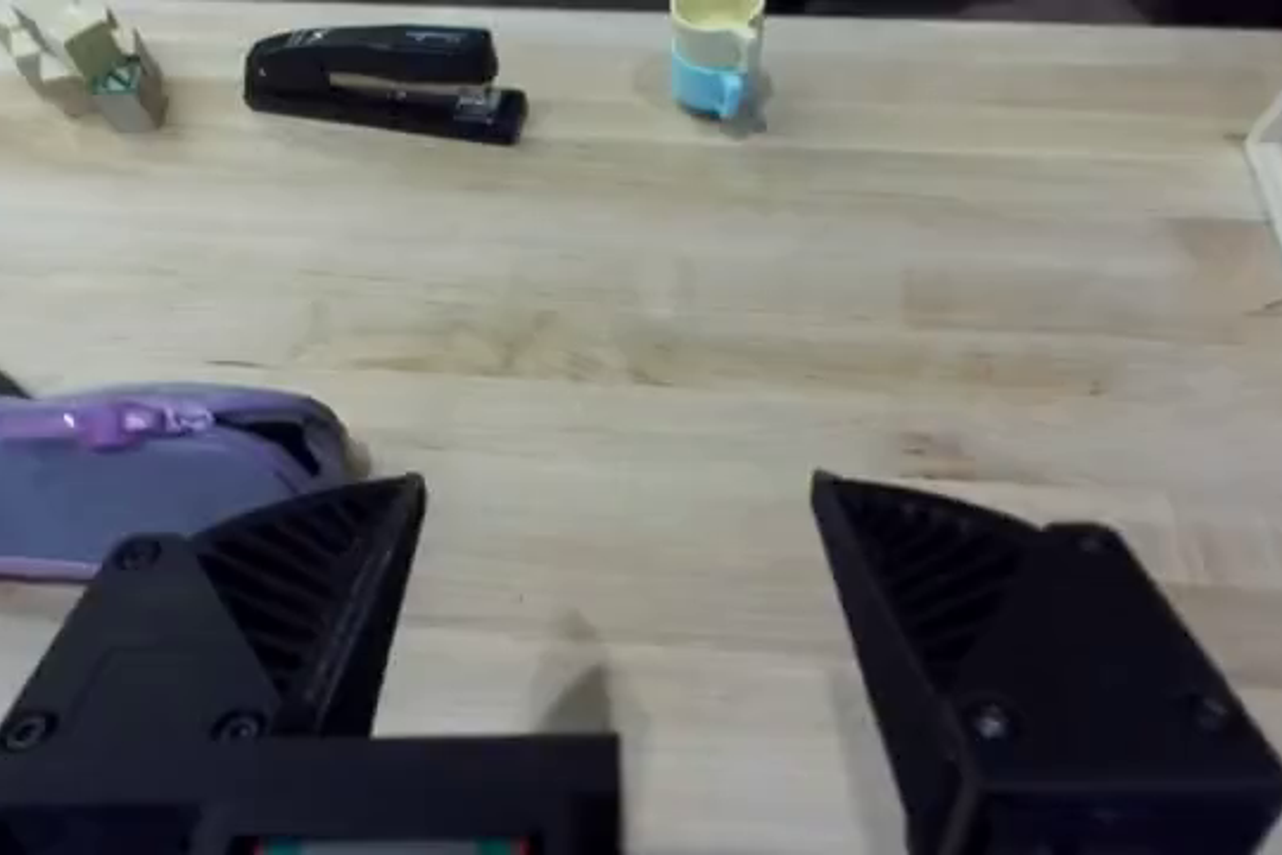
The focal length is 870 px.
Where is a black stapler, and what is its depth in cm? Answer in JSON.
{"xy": [397, 79], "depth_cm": 53.2}
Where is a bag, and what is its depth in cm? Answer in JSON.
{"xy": [3, 485], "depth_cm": 35.8}
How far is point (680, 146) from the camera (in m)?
0.55
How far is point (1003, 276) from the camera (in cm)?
49.2
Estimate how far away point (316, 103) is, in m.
0.56
